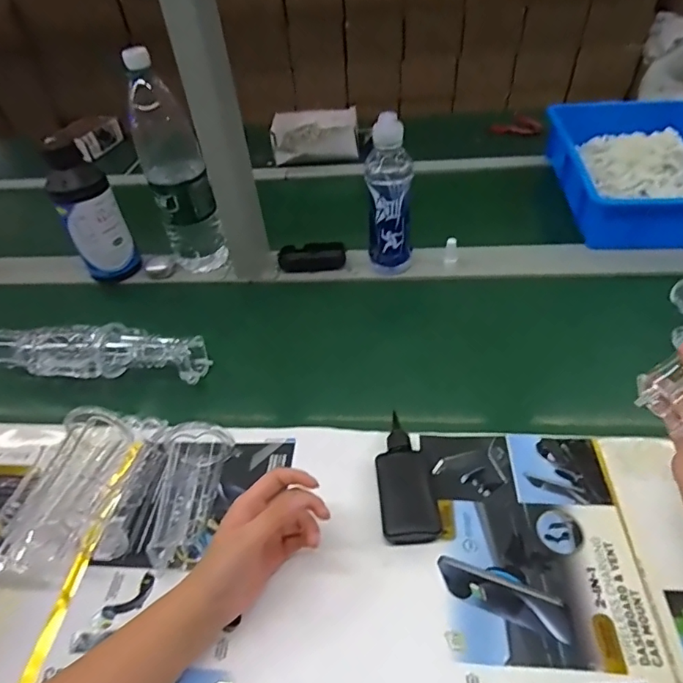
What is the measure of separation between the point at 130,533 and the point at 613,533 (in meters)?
0.465

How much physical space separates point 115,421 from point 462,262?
0.551 m

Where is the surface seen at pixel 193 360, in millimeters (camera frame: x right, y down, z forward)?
(-198, 25, 656)

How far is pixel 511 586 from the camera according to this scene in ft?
1.404

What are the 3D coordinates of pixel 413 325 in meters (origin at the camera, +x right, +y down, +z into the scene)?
(0.127, -0.028, 0.863)

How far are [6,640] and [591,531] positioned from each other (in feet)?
1.768

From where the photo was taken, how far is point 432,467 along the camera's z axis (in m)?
0.514

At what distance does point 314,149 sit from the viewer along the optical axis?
43.13 inches

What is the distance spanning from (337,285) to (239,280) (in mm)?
168

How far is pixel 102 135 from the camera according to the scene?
4.200ft

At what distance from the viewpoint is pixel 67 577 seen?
0.464 metres

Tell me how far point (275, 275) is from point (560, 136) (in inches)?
23.72

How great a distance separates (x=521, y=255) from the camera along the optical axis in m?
0.805

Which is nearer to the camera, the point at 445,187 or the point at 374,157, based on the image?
the point at 374,157

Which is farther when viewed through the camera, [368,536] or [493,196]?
[493,196]

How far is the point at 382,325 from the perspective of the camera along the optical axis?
85.8 centimetres

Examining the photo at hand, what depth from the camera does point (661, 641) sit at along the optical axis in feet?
1.280

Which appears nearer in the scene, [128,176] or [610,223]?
[610,223]

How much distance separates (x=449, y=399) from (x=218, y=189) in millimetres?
550

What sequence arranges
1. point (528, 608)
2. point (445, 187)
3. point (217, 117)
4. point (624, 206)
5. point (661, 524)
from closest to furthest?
point (528, 608) < point (661, 524) < point (217, 117) < point (624, 206) < point (445, 187)

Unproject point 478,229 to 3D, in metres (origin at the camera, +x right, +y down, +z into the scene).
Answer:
(0.354, -0.290, 1.261)

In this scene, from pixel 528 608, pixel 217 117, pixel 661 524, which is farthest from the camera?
pixel 217 117

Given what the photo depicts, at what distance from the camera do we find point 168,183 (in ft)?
2.379
